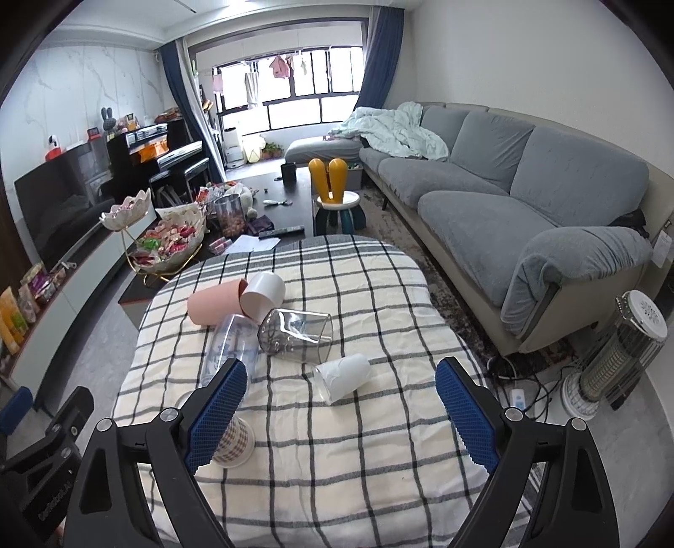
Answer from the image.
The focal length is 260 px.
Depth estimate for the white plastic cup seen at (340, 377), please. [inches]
11.3 in or so.

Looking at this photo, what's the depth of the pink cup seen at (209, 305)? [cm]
About 37.9 cm from the camera.

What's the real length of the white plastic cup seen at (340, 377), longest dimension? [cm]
Best guess, 7.0 cm.

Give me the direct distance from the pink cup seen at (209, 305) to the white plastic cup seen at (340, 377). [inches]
About 9.5 in.

